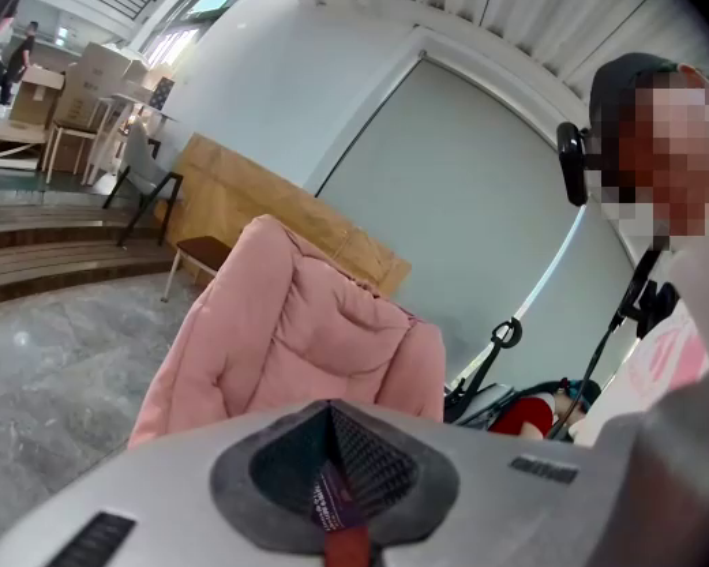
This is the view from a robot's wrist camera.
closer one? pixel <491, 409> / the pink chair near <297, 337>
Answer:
the pink chair near <297, 337>
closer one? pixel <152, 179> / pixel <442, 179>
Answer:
pixel <152, 179>
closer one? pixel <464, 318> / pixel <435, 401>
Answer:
pixel <435, 401>
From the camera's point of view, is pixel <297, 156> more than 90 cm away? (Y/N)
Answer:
Y
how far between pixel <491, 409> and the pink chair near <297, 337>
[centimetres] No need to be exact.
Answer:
approximately 103 cm
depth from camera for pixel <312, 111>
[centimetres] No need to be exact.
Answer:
approximately 117 cm
